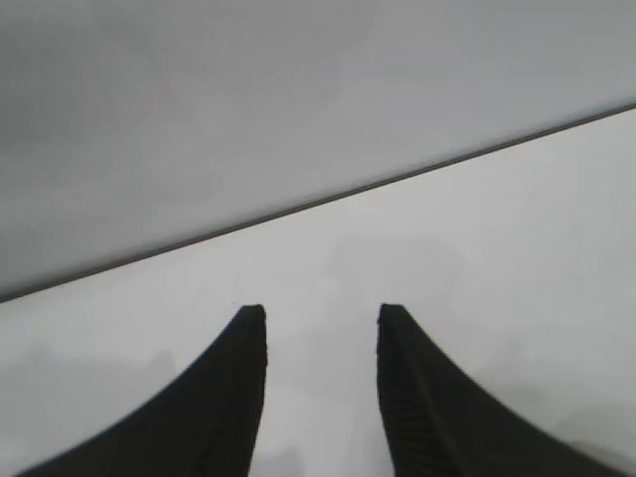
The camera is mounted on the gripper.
Between pixel (369, 17) and pixel (505, 366), what's the distance?
[1] 12.5cm [2] 24.2cm
2
Pixel (369, 17) — depth?
[1] 22.0cm [2] 12.0cm
1
Any idea how far pixel (162, 218) is from pixel (525, 423)?
[1] 2.7cm [2] 5.7cm [3] 24.9cm [4] 11.9cm
3
What is the true 3D distance from pixel (405, 346) to pixel (395, 224)?
[1] 13.1cm [2] 6.5cm [3] 3.2cm [4] 26.8cm
4
is pixel (395, 224) closer than 30cm to the camera
[1] No [2] Yes
1
